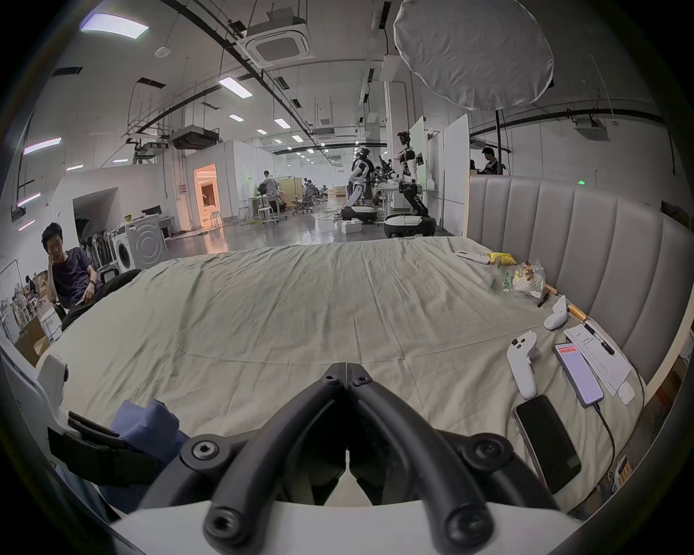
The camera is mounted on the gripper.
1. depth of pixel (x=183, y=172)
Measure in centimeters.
Around 525.9 cm.
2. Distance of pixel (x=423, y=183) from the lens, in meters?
Around 3.203 m.
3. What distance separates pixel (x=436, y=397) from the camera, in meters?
Around 0.247 m.
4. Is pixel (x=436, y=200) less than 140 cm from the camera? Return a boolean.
False
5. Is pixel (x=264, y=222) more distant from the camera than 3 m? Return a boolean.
True
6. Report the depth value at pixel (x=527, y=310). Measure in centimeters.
Around 39.1 cm.
